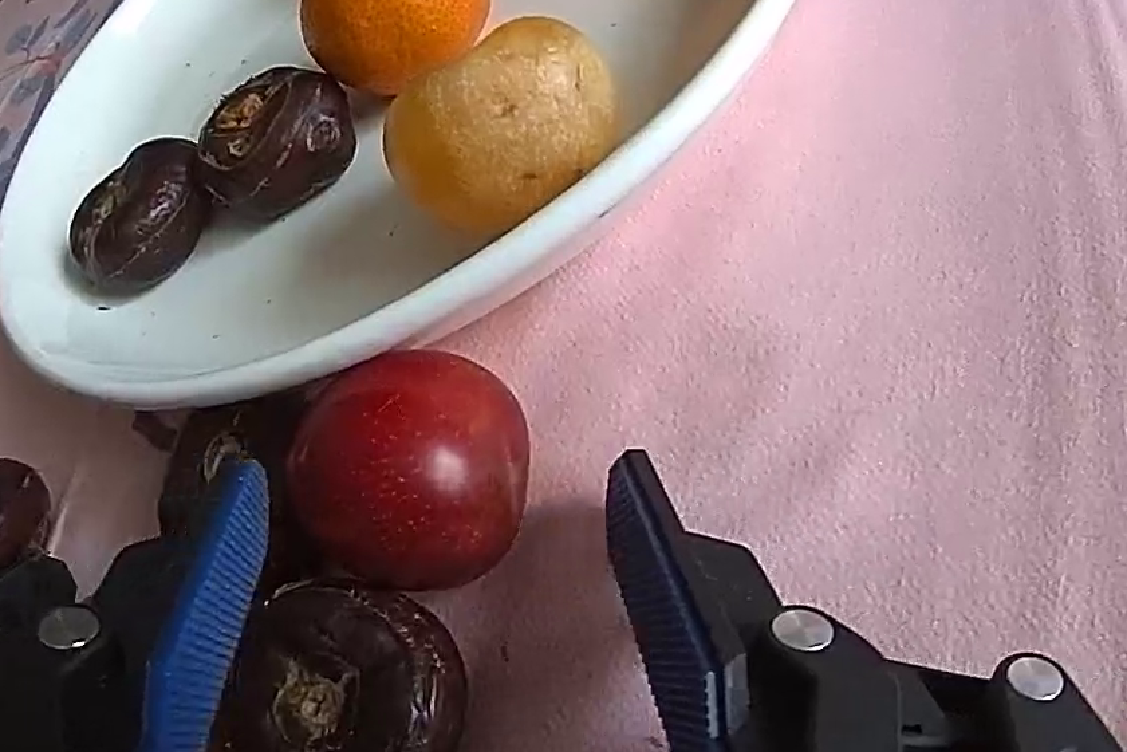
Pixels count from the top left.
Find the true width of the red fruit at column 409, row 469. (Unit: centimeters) 3.7cm
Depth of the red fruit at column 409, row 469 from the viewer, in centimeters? 11.4cm
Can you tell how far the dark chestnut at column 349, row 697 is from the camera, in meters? 0.108m
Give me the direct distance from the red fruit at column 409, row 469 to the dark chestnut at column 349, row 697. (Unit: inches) 1.4in
